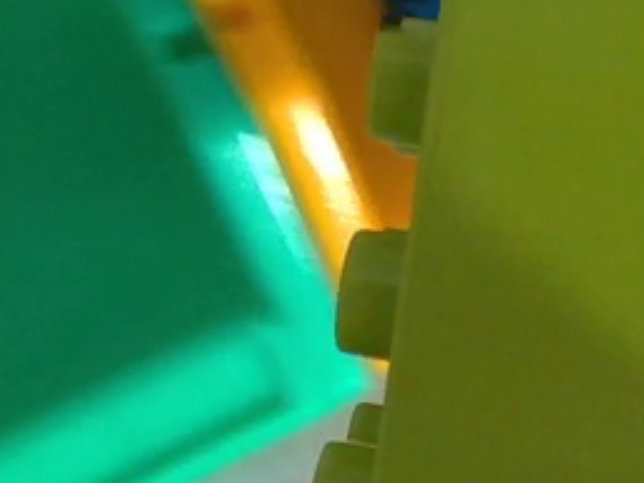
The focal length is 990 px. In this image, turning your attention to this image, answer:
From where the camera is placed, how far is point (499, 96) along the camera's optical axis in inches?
2.43

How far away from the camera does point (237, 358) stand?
7.17 inches

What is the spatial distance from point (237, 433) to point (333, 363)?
0.022 m

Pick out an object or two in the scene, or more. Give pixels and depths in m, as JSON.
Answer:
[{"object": "held yellow-green brick", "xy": [524, 393], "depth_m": 0.061}]

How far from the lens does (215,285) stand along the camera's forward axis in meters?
0.227

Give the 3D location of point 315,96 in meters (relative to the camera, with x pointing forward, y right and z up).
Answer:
(0.157, -0.001, 0.023)

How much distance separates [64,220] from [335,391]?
0.274ft

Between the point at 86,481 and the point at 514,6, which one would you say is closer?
the point at 514,6

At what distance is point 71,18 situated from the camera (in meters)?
0.249

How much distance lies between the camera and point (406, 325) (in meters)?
0.063

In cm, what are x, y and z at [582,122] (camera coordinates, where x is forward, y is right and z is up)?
(6.1, 1.6, 0.8)

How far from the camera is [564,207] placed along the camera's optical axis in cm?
6.1

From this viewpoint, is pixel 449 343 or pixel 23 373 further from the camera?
pixel 23 373

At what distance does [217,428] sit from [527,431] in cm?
13.2

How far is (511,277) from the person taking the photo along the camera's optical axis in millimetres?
61

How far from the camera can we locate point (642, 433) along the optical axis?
0.060 metres

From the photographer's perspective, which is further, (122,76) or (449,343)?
(122,76)
